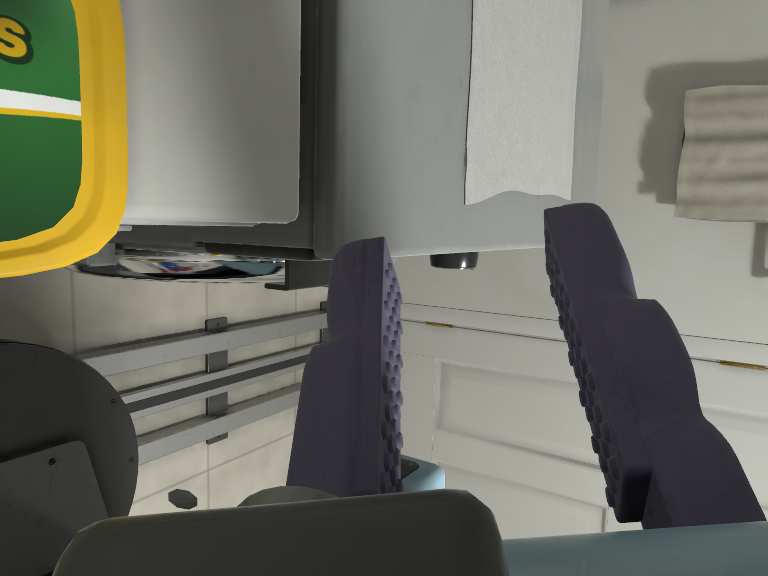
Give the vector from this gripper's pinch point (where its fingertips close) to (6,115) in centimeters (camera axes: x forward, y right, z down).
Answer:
(4.0, -10.9, -4.4)

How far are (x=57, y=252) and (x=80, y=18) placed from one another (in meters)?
0.073

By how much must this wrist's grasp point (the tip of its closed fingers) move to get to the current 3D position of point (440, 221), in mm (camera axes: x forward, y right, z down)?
(284, 38, -43)

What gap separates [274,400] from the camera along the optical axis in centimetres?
145.5

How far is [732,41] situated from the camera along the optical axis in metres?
1.269

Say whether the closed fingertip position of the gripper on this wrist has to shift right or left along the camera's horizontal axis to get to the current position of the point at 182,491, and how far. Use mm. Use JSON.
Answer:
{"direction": "left", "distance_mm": 18}

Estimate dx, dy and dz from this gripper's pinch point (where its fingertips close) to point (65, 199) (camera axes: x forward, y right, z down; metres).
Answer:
(0.055, -0.102, -0.022)

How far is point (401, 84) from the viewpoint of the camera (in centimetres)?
34.4

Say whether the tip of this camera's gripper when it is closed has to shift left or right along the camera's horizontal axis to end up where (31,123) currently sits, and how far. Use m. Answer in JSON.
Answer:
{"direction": "left", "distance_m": 0.106}

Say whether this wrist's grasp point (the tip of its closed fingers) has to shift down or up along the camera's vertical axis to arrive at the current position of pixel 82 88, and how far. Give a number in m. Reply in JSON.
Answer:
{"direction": "up", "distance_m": 0.057}

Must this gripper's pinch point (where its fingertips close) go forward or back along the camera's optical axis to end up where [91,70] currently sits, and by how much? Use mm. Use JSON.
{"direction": "forward", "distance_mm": 59}

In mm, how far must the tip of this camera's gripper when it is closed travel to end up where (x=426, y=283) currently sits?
1635

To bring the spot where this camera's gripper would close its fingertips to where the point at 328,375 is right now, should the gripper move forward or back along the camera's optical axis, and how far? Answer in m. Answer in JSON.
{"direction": "back", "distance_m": 0.029}

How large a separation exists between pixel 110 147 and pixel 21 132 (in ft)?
0.086

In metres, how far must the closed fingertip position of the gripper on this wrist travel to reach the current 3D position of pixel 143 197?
0.128

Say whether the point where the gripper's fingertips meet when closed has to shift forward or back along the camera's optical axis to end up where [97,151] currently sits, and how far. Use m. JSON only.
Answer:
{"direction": "forward", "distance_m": 0.062}

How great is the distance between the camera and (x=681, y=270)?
1.362m

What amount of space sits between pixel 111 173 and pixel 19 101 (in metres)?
0.032

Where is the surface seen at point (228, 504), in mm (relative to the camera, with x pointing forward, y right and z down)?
(1401, -389, 542)

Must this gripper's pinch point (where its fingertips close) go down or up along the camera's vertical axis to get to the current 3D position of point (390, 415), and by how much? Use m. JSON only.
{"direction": "down", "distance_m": 0.025}
